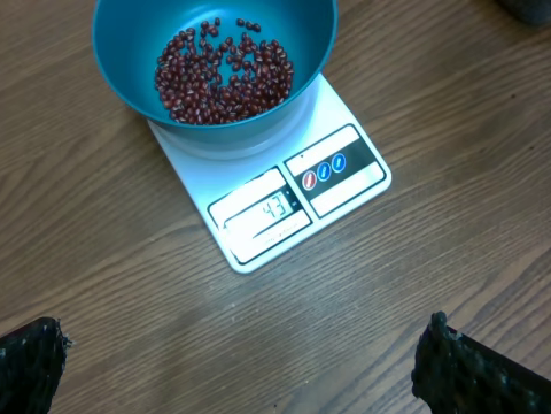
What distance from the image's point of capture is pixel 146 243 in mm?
313

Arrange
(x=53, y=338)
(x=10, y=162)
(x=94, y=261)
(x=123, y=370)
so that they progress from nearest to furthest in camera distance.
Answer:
(x=53, y=338) → (x=123, y=370) → (x=94, y=261) → (x=10, y=162)

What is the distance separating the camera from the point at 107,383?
28.4 centimetres

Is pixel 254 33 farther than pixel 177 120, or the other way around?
pixel 254 33

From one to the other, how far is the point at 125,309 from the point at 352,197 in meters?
0.209

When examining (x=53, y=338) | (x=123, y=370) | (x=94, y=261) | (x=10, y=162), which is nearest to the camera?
(x=53, y=338)

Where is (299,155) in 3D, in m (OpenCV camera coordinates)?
(0.019, -0.042, 0.312)

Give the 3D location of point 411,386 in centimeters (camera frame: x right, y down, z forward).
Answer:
(10.2, 13.6, 28.9)

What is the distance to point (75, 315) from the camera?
29.7cm

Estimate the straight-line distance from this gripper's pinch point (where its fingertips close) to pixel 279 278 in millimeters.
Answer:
215

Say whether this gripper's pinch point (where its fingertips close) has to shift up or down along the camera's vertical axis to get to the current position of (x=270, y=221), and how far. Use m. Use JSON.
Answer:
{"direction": "up", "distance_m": 0.022}

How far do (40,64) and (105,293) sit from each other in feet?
0.804

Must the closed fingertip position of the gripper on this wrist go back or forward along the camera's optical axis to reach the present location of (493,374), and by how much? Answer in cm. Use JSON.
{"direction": "back", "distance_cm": 2.3}

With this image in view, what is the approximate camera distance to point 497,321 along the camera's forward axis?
0.302 m

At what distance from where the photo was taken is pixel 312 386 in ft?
0.943

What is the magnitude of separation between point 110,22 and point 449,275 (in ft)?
1.060

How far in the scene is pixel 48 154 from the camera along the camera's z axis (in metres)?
0.334

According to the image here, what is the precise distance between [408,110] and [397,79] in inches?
1.29

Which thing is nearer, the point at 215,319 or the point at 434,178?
the point at 215,319

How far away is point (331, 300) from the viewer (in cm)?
30.4

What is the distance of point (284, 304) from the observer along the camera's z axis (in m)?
0.303

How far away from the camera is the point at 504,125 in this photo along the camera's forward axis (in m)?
0.345

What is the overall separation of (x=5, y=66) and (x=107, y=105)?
125 mm

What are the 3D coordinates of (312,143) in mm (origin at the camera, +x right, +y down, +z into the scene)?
(30, -53, 315)

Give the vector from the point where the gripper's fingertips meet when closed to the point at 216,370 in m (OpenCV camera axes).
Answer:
(-0.038, 0.094, 0.194)

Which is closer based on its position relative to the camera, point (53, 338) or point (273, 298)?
point (53, 338)

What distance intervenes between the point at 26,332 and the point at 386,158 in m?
0.308
